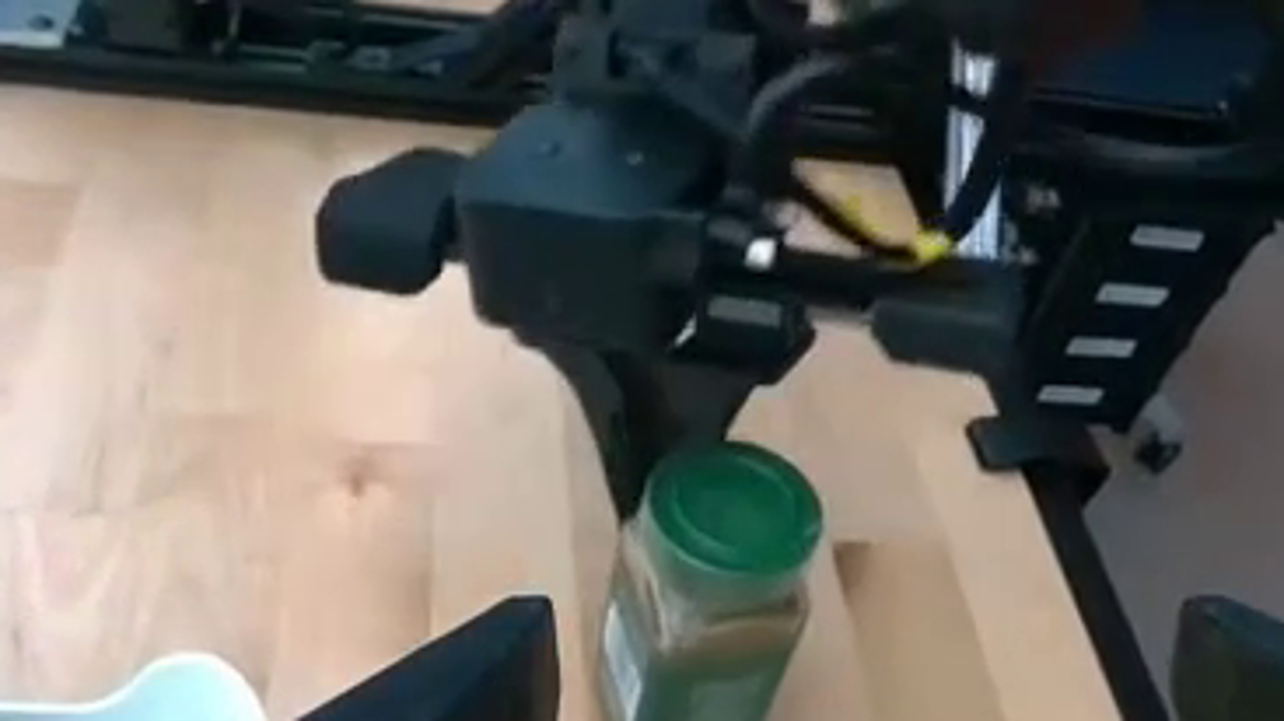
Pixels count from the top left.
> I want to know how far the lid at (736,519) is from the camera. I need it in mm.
Close to 280 millimetres.
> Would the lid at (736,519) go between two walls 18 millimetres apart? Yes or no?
no
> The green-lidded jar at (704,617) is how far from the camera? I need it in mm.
The camera is 279 millimetres from the green-lidded jar at (704,617).
